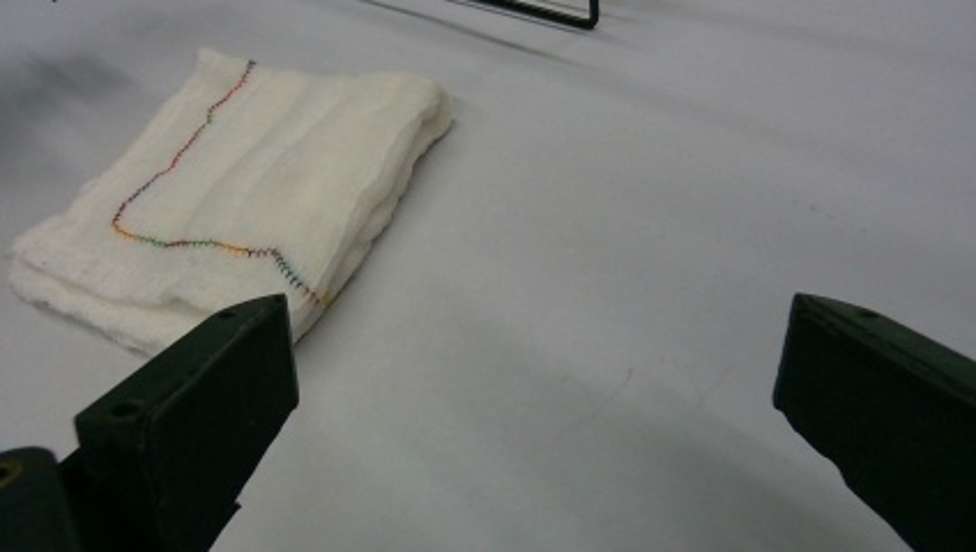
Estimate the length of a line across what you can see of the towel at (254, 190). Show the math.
Actual size ~ 13.9 cm
Endpoints: (111, 337), (368, 74)
Size in the image = sqrt((368 - 111)**2 + (337 - 74)**2) = 368 px
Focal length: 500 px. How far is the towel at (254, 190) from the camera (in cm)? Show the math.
Distance from the camera = focal length * actual size / size in the image = 500 * 13.9 / 368 = 18.9 cm
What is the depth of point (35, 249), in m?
0.190
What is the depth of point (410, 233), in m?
0.180
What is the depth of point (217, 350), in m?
0.070
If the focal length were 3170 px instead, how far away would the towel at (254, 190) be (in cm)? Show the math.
Distance from the camera = focal length * actual size / size in the image = 3170 * 13.9 / 368 = 119.7 cm
